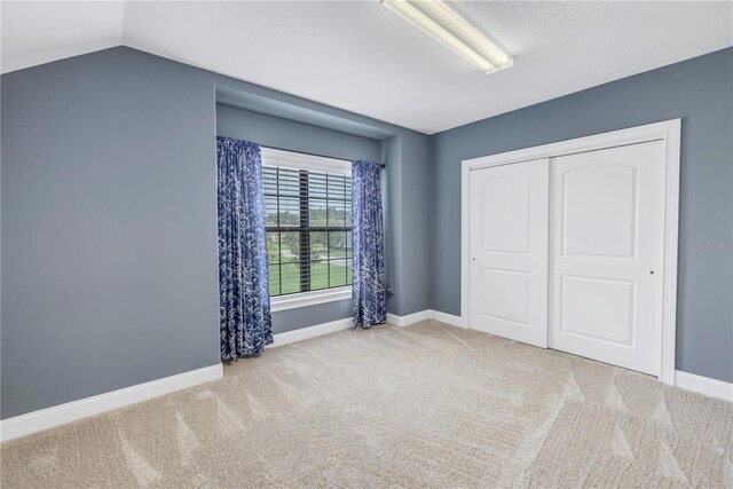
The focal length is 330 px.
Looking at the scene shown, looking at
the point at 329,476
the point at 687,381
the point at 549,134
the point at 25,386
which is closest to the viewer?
the point at 329,476

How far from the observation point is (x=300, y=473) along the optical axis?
5.56 feet

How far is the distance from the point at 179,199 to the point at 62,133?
762 mm

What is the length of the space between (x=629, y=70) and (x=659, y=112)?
16.6 inches

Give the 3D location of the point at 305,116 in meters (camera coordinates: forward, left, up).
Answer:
(3.44, 0.65, 1.35)

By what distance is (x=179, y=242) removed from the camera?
2.55m

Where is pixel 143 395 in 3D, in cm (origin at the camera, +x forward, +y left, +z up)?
(240, 164, -111)

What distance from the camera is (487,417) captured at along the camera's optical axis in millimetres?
2189

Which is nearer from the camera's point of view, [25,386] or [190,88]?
[25,386]

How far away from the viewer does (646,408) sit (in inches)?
89.1

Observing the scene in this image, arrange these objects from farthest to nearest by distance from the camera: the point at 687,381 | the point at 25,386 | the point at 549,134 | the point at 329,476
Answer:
the point at 549,134
the point at 687,381
the point at 25,386
the point at 329,476

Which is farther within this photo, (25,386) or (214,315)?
(214,315)

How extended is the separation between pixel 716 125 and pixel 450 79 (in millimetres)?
1969

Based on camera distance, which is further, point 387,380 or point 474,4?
point 387,380

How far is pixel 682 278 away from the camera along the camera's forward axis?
2559mm

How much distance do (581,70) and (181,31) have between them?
9.83 ft

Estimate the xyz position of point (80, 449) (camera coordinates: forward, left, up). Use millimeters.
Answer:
(1879, 1651, -1184)

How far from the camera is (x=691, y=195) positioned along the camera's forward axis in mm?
2500

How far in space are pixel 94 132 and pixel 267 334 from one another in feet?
7.25

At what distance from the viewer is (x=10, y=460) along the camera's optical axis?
178 centimetres

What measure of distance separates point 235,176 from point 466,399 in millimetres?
2780

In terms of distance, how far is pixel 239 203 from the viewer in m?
3.13

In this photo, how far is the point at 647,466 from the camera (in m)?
1.72
